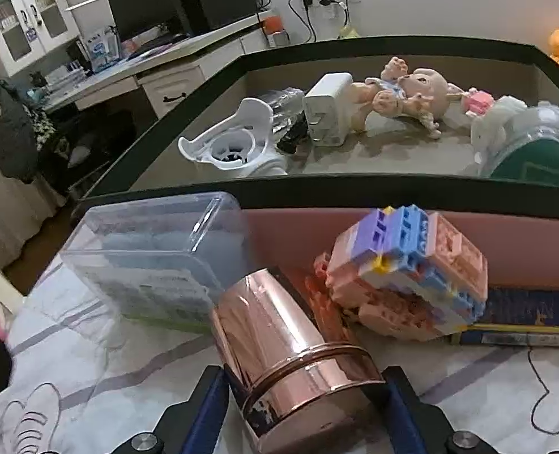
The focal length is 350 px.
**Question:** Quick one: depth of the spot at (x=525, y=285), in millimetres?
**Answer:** 111 millimetres

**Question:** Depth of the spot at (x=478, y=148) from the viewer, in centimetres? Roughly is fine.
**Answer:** 17 centimetres

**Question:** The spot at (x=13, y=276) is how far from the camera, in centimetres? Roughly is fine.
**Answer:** 181 centimetres

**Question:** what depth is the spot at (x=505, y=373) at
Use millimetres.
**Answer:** 100 millimetres

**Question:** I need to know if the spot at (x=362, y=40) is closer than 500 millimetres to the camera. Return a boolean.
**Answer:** True

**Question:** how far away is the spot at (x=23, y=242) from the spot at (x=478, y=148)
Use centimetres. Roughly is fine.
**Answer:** 268 centimetres

